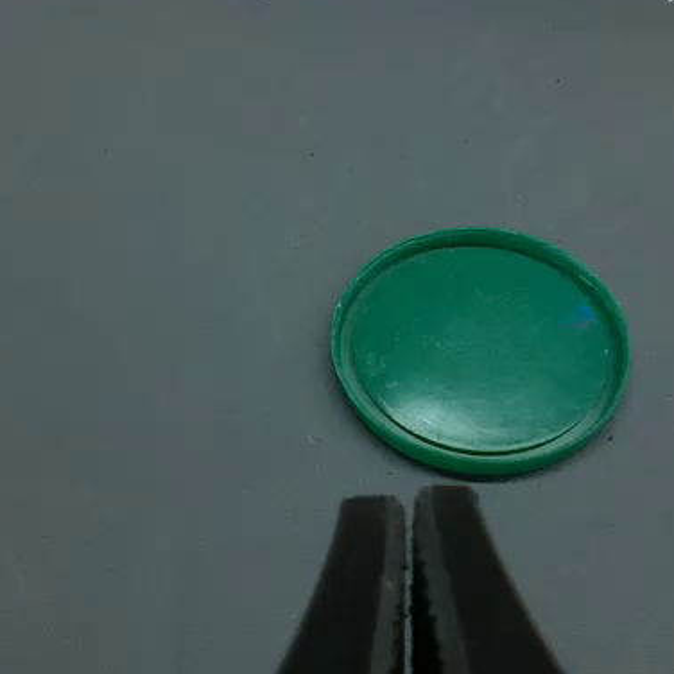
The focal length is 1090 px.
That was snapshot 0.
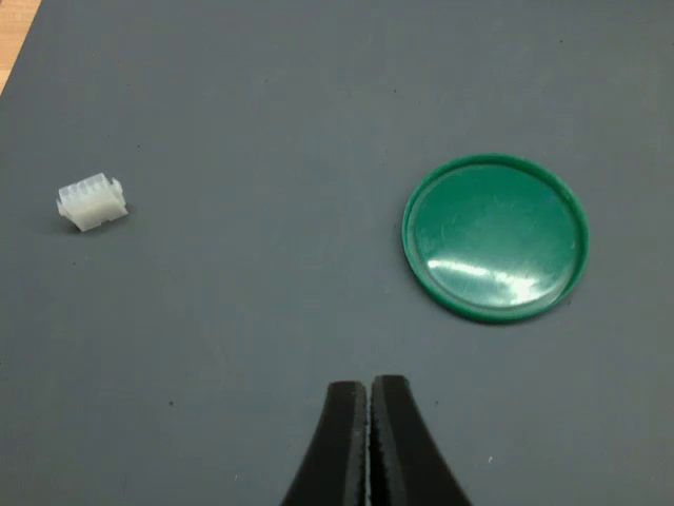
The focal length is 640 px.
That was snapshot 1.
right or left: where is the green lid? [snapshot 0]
right
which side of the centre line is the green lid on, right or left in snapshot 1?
right
